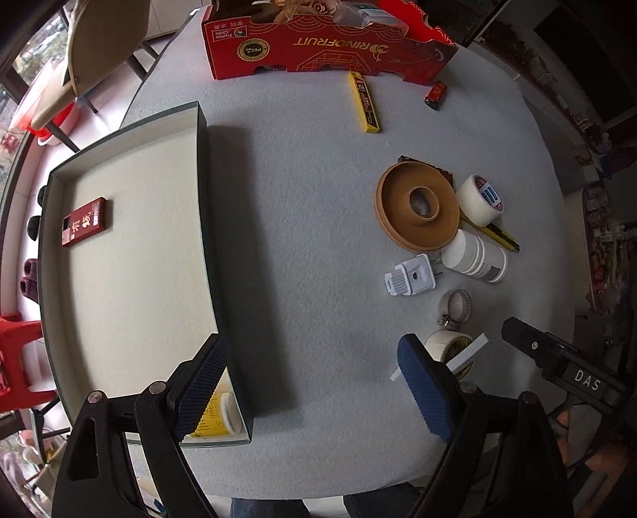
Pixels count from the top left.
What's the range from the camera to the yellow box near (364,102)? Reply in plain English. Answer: I'd say 21.6 cm.
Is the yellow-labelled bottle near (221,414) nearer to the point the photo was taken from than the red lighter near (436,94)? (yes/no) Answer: Yes.
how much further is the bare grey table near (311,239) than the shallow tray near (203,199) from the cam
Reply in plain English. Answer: Roughly 3.2 cm.
